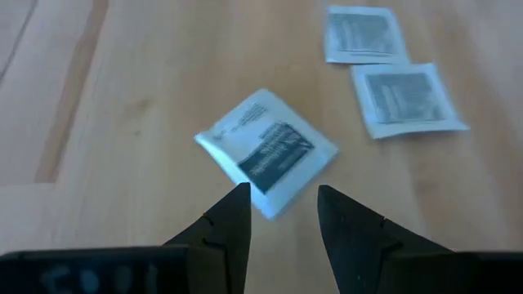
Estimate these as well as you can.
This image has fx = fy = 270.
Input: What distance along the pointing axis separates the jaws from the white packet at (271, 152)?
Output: About 33 mm
